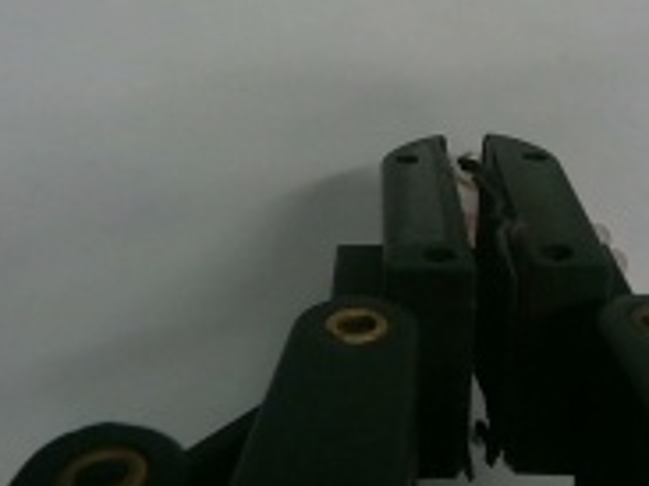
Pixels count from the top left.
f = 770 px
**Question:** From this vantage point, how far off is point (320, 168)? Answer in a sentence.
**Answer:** Point (320, 168) is at a depth of 4.8 inches.

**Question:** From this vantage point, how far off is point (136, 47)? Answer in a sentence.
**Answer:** Point (136, 47) is at a depth of 5.2 inches.

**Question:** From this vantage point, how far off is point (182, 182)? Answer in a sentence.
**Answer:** Point (182, 182) is at a depth of 4.8 inches.

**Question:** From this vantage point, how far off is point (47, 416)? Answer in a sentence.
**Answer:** Point (47, 416) is at a depth of 4.3 inches.

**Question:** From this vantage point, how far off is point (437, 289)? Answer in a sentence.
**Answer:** Point (437, 289) is at a depth of 3.0 inches.

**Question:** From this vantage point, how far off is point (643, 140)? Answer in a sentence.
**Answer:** Point (643, 140) is at a depth of 4.8 inches.

